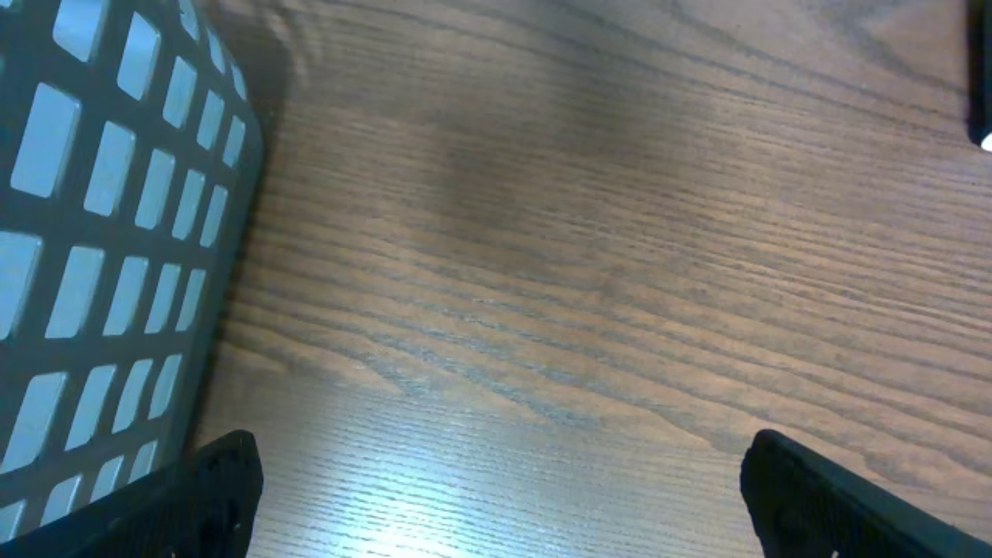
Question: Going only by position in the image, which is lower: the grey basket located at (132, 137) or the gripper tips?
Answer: The gripper tips.

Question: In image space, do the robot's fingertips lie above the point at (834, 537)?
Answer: Yes.

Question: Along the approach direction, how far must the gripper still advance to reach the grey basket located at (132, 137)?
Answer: Roughly 82 millimetres.

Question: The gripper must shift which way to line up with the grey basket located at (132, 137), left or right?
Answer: Left.

